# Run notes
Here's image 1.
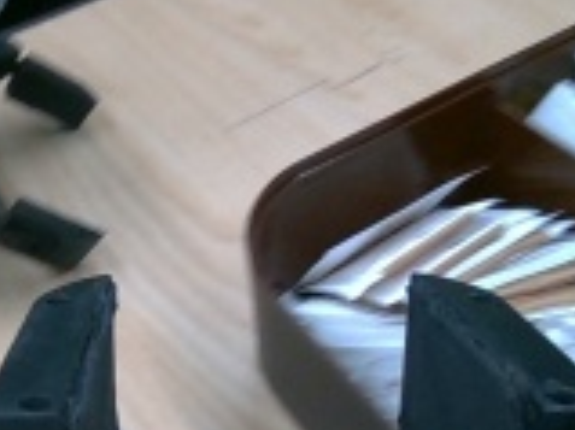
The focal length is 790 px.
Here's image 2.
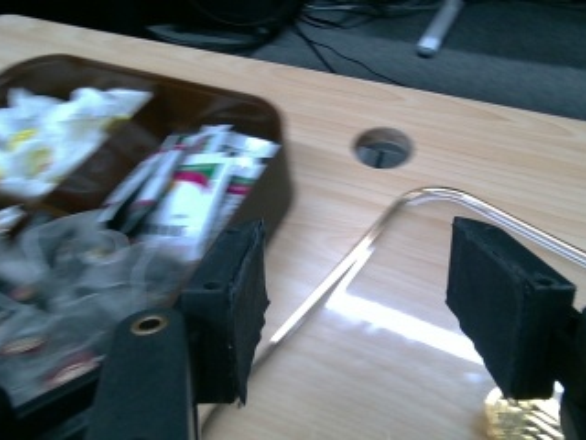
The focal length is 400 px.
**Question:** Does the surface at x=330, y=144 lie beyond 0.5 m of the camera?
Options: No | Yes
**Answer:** No

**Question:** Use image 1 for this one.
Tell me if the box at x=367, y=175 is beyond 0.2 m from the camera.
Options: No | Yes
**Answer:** Yes

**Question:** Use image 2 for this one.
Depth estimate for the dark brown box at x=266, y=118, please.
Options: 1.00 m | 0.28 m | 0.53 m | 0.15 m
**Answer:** 0.28 m

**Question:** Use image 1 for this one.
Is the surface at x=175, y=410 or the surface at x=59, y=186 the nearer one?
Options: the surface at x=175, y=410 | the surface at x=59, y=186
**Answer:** the surface at x=175, y=410

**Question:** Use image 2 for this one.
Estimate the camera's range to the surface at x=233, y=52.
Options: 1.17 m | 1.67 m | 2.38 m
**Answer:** 1.67 m

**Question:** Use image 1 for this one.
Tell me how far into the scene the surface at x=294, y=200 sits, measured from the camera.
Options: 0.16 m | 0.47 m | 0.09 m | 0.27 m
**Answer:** 0.27 m

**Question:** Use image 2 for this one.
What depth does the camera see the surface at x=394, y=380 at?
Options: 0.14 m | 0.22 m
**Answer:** 0.22 m

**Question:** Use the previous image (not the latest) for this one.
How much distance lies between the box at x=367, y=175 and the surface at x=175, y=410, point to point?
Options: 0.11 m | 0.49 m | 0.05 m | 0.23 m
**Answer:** 0.11 m

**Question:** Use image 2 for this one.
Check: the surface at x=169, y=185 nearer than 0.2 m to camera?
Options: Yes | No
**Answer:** No

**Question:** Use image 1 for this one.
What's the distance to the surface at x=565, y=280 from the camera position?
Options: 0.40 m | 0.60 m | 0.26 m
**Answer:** 0.26 m

